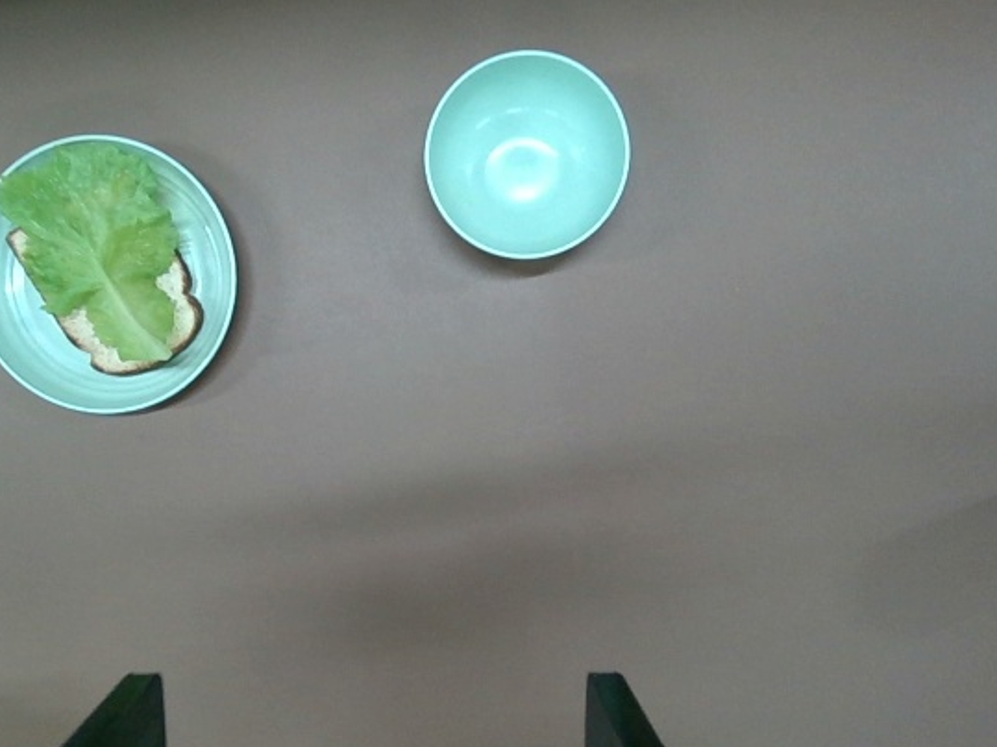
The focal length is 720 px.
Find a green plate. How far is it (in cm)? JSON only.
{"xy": [23, 337], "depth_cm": 53.6}
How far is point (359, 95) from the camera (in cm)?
52.0
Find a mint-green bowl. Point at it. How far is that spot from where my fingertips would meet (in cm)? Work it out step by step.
Where the fingertips would meet: pixel (377, 689), depth ≈ 16.4 cm
Mint-green bowl: pixel (529, 137), depth ≈ 50.4 cm
Forward = object depth - fingertip depth = 50.4 - 16.4 = 34.0 cm
Right of the fingertips ≈ 8.6 cm
Down from the fingertips ≈ -26.1 cm
Straight-line distance = √(forward² + right² + down²) = √(34.0² + 8.6² + (-26.1)²) = 43.7 cm
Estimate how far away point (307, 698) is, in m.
0.57
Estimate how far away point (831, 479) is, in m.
0.54
